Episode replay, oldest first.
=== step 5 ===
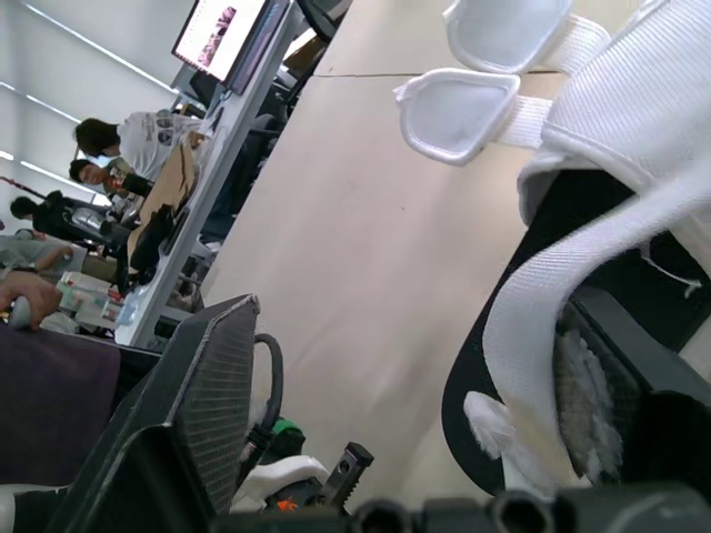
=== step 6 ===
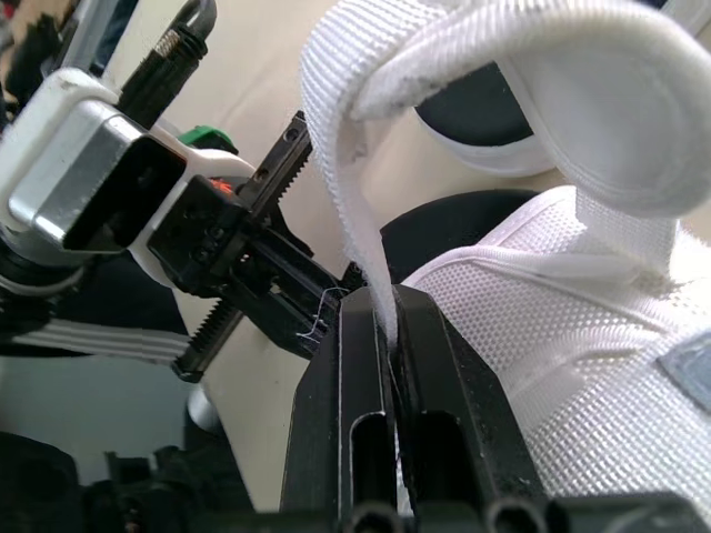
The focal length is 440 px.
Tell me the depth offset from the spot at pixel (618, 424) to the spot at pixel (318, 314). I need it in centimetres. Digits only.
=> 6.9
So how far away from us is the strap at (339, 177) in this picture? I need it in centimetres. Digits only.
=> 6.4
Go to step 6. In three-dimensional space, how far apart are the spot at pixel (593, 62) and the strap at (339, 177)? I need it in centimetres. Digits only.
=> 3.9
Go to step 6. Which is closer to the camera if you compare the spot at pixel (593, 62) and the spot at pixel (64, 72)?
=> spot at pixel (593, 62)
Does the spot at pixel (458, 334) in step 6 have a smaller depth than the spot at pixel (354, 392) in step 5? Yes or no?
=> Yes.
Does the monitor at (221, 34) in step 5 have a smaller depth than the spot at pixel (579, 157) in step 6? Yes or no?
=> No.
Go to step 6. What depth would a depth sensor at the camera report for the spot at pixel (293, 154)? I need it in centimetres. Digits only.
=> 17.3
